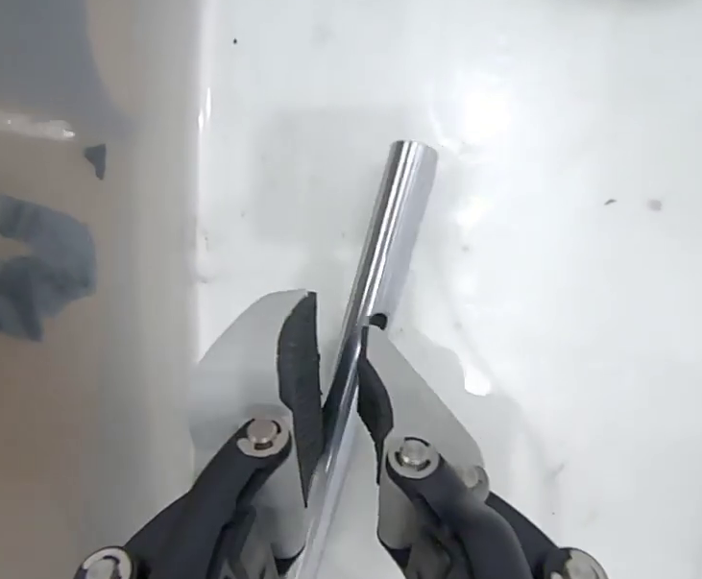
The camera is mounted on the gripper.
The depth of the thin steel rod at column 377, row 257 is 13.4 centimetres.
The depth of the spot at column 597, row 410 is 13.4 centimetres.
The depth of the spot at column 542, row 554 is 7.2 centimetres.
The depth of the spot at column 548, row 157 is 13.7 centimetres.
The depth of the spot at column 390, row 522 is 8.5 centimetres.
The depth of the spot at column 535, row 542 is 7.4 centimetres.
